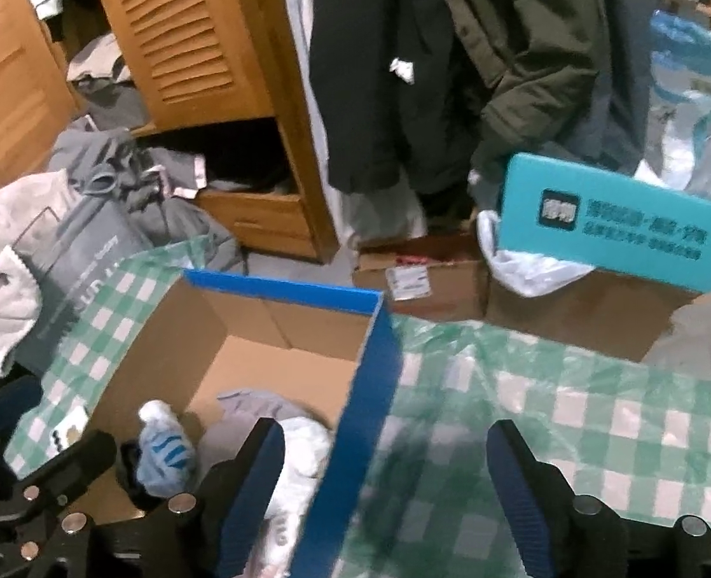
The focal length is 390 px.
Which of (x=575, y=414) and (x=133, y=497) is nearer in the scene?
(x=133, y=497)

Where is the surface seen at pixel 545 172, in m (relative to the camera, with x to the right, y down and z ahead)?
(0.233, -0.151, 0.434)

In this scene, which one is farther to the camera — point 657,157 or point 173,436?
point 657,157

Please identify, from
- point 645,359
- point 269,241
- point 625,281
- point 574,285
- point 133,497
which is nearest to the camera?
point 133,497

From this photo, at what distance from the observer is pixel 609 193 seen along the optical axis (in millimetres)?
408

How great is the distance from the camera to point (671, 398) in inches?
10.80

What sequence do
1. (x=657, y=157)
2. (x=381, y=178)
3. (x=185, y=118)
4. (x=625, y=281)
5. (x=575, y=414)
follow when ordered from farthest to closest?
(x=185, y=118) → (x=381, y=178) → (x=625, y=281) → (x=657, y=157) → (x=575, y=414)

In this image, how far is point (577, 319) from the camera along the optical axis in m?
0.574

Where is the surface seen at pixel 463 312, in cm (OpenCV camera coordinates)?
(22.4, 4.8, 79.0)

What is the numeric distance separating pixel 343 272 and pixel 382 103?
532 mm

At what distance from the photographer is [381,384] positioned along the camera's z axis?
0.309 meters

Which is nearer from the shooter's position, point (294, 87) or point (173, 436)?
point (173, 436)

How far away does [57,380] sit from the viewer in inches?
18.19

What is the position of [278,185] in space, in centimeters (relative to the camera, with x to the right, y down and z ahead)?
(-23.0, -30.9, 113.0)

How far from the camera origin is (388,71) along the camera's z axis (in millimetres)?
501

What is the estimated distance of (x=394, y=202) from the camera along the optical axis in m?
0.833

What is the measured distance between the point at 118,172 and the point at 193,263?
41.6 centimetres

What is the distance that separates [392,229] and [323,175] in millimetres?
215

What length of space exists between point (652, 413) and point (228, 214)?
99.4 cm

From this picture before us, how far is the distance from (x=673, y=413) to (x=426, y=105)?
1.620 ft

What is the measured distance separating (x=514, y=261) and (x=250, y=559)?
467 millimetres

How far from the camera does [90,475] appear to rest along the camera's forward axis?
0.119 meters

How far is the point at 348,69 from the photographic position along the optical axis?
498 millimetres
